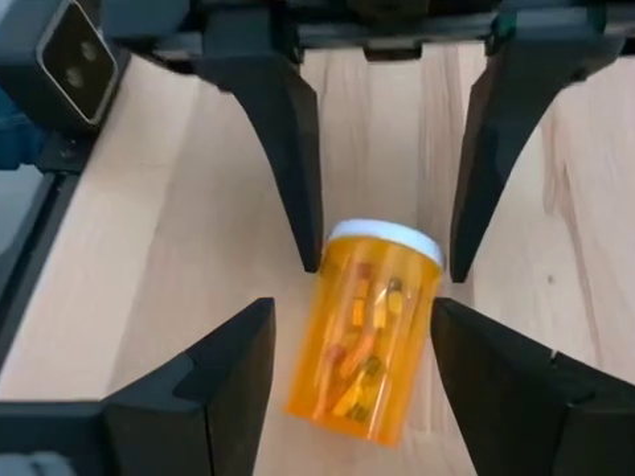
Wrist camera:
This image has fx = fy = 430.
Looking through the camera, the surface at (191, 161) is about 20.8 centimeters away.
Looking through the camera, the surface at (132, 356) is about 16.6 centimeters away.
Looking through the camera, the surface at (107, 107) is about 21.9 centimeters away.
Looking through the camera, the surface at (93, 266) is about 18.3 centimeters away.
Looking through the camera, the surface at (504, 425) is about 7.3 centimeters away.
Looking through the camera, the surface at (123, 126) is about 21.9 centimeters away.
